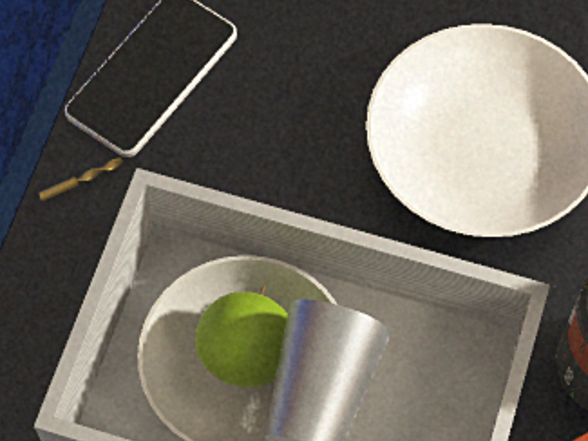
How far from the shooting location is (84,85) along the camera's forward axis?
121.5cm

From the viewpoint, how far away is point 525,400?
3.649 ft

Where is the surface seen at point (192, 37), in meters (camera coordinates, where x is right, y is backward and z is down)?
(-0.079, -1.233, -0.144)

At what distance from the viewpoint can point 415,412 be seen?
1106 mm

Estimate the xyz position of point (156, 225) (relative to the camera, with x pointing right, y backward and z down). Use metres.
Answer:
(-0.102, -1.164, 0.003)

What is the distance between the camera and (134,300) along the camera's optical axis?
1144mm

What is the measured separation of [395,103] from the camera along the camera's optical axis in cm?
119.3

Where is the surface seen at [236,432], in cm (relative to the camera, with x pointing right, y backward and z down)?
(-4.0, -109.1, 14.8)

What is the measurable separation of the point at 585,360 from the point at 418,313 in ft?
0.47

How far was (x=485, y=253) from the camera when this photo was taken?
3.808 feet

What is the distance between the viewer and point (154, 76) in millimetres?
1218

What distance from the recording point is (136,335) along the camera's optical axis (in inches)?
44.60

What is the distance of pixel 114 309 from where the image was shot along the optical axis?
1117 mm

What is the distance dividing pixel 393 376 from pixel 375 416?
33mm
